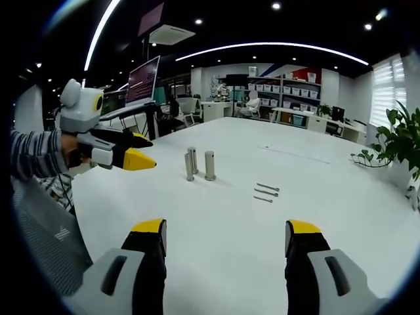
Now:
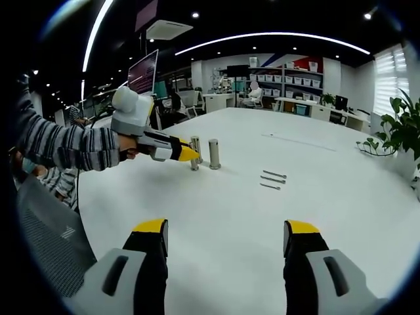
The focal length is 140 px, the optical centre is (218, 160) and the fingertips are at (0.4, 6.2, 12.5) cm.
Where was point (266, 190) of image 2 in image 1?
[259, 203]
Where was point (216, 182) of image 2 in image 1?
[211, 193]
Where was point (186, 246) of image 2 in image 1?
[182, 254]
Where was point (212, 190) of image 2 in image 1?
[207, 201]
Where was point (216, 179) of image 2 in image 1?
[211, 190]
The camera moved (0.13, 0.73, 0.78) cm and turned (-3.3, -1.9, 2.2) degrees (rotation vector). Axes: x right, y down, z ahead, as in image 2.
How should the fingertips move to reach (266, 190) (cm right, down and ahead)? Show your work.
In image 1: (259, 203)
Lens distortion: small
Without the rotation = (259, 203) rotated by (3.3, 1.9, -2.2) degrees = (265, 193)
Parallax in y = 193 − 190 = 3 px, too small to triangulate
Depth by eye ≈ 23.5 cm
Right of the camera ≈ 8.5 cm
Down from the camera ≈ 5.4 cm
From the fingertips = (right, down, depth) − fingertips = (8.5, 5.4, 23.5) − (0.4, 6.2, 12.5) = (8.1, -0.8, 11.0) cm
Between the fingers? no
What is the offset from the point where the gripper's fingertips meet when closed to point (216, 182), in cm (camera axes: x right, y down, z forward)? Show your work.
In image 1: (211, 193)
Lens distortion: small
Without the rotation = (211, 193) rotated by (3.3, 1.9, -2.2) degrees = (217, 185)
Parallax in y = 185 − 182 = 3 px, too small to triangulate
Depth by eye ≈ 26.5 cm
Right of the camera = (x − centre x) × depth / focal length = (216 − 218) × 26.5 / 140 = -0.4 cm
Down from the camera = (y − centre y) × depth / focal length = (182 − 160) × 26.5 / 140 = 4.2 cm
From the fingertips = (right, down, depth) − fingertips = (-0.4, 4.2, 26.5) − (0.4, 6.2, 12.5) = (-0.8, -2.0, 14.0) cm
Between the fingers? no
